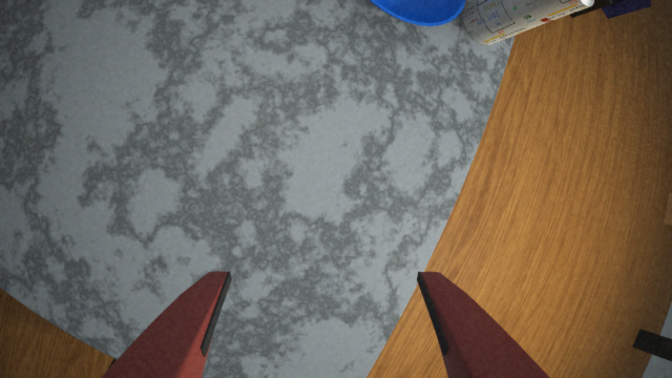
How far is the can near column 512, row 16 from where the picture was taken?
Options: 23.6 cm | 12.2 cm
23.6 cm
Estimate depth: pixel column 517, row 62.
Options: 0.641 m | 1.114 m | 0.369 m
1.114 m
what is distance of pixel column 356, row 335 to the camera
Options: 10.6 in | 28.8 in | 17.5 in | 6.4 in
10.6 in
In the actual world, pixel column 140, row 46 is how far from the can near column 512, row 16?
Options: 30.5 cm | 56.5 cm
30.5 cm
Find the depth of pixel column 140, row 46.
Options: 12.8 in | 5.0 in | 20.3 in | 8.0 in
8.0 in
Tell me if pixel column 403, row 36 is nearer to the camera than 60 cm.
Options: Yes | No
Yes
